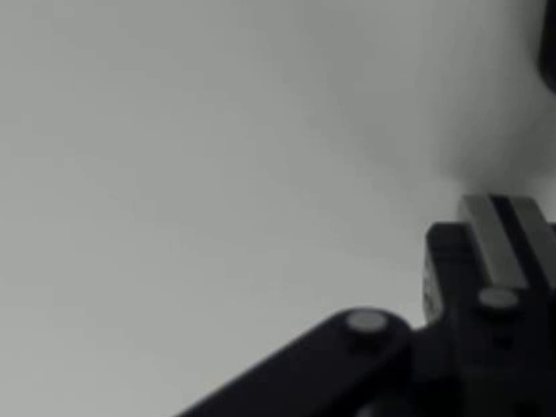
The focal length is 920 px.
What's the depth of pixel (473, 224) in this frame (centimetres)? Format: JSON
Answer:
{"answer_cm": 15.1}
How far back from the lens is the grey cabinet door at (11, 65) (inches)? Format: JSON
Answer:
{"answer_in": 7.1}
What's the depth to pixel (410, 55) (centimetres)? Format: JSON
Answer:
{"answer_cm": 17.7}
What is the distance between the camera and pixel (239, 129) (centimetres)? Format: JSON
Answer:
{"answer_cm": 18.2}
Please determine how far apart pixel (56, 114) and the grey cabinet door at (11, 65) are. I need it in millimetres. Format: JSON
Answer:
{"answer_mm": 13}
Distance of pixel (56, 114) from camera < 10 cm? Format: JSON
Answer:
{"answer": false}
